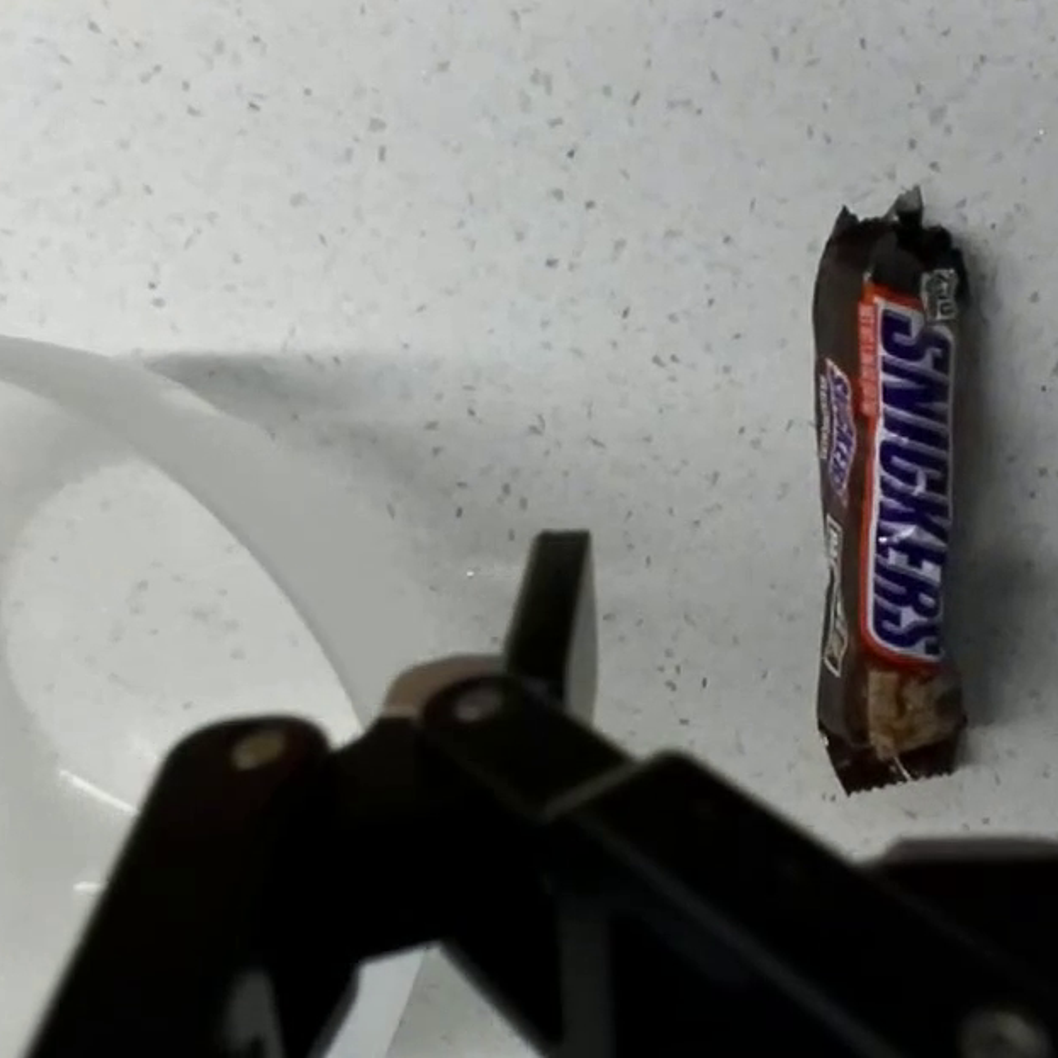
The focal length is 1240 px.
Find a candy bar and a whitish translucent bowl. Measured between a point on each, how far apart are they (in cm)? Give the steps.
Candy bar: pixel (892, 496), depth ≈ 25.8 cm
Whitish translucent bowl: pixel (231, 428), depth ≈ 25.0 cm
Difference in the image plane ≈ 13.5 cm
Depth difference = 25.8 - 25.0 = 0.8 cm
Total distance = √(difference in the image plane² + depth difference²) = √(13.5² + 0.8²) = 13.5 cm
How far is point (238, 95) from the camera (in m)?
0.290
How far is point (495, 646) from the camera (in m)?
0.315
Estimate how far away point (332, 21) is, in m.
0.282
